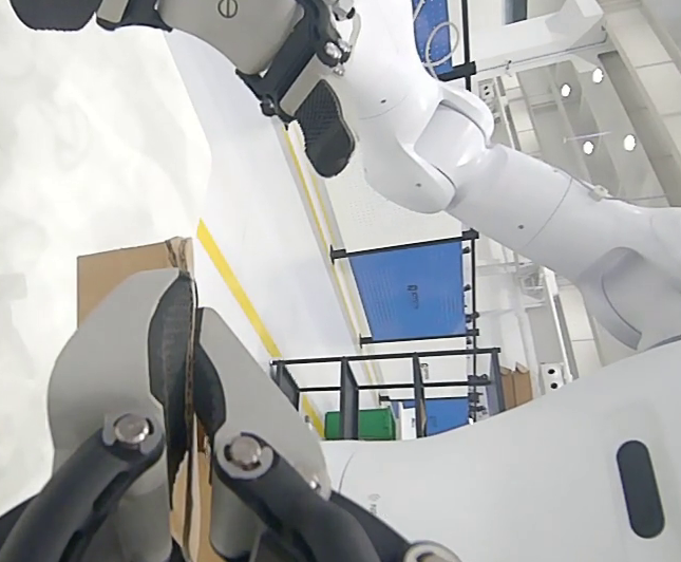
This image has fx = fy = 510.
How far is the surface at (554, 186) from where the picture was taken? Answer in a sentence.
The scene depth at the surface at (554, 186) is 0.57 meters.
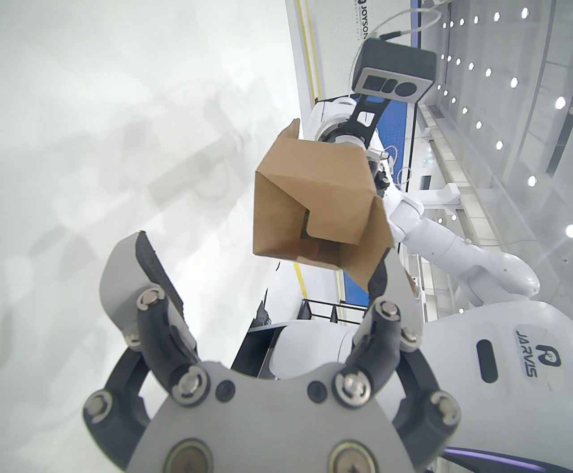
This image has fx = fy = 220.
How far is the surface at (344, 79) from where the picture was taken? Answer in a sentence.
The scene depth at the surface at (344, 79) is 2.43 meters.
